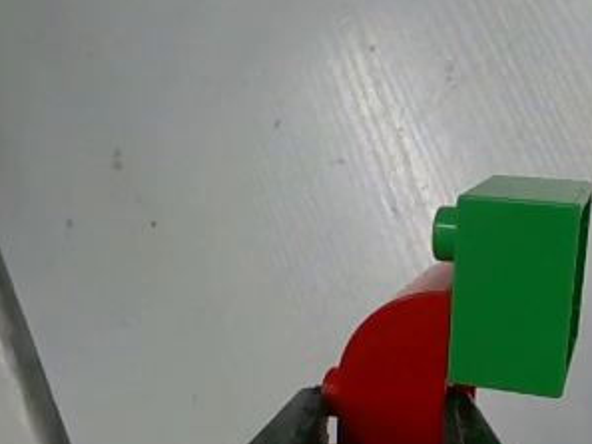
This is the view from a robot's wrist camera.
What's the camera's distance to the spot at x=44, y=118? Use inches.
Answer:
I'd estimate 15.7 inches.
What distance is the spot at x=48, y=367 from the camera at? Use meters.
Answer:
Roughly 0.392 meters from the viewpoint.
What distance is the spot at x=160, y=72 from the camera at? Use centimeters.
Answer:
Maybe 36.7 centimeters.
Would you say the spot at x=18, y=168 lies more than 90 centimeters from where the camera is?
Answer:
no
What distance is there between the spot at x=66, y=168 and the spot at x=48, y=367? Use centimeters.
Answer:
Around 9.6 centimeters, point to point.
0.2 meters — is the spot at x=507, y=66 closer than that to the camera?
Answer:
no
